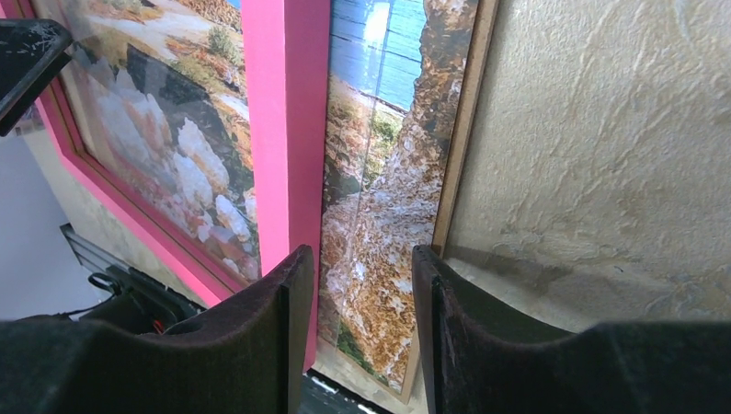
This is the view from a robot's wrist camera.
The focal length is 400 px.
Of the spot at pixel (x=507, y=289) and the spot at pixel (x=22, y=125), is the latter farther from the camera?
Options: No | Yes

Yes

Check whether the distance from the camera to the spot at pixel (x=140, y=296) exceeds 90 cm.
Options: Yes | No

No

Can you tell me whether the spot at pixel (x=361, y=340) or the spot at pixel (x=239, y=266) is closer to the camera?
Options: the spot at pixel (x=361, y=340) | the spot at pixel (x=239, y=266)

the spot at pixel (x=361, y=340)

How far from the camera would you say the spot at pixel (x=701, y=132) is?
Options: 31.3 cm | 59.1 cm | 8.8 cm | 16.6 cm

8.8 cm

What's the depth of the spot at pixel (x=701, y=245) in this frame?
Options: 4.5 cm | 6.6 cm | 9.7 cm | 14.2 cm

9.7 cm

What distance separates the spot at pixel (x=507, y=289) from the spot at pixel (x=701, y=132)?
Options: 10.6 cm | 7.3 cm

7.3 cm

